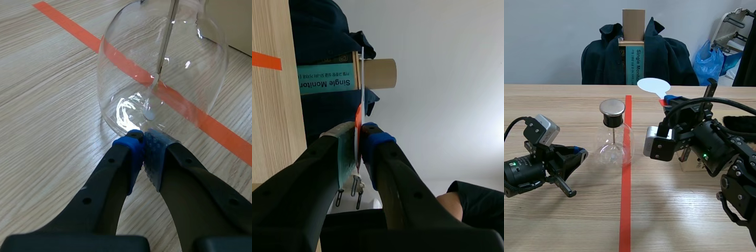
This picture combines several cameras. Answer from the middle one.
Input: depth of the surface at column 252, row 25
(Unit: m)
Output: 0.279m
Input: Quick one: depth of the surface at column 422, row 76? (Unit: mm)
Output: 1084mm
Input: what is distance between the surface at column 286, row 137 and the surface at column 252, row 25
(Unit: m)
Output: 0.175m
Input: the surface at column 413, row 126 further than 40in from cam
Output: yes
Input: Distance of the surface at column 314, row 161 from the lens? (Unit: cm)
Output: 8.0cm
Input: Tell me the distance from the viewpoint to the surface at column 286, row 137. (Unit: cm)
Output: 35.3cm
